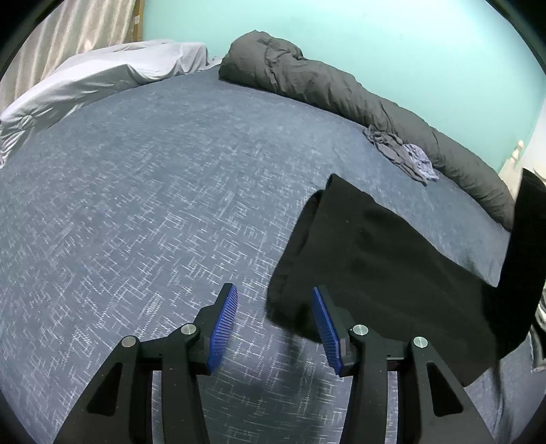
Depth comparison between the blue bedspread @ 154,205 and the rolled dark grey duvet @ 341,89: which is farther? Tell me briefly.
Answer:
That would be the rolled dark grey duvet.
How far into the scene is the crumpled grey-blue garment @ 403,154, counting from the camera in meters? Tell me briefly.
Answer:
About 0.597 meters from the camera.
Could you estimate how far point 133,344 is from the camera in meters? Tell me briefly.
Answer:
0.060 meters, roughly.
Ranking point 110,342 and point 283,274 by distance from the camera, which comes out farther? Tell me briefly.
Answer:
It's point 283,274.
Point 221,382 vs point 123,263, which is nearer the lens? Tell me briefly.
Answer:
Point 221,382 is the nearer one.
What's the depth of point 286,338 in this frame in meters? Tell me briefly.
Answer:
The depth is 0.158 meters.
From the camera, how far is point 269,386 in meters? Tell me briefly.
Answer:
Estimated at 0.127 meters.
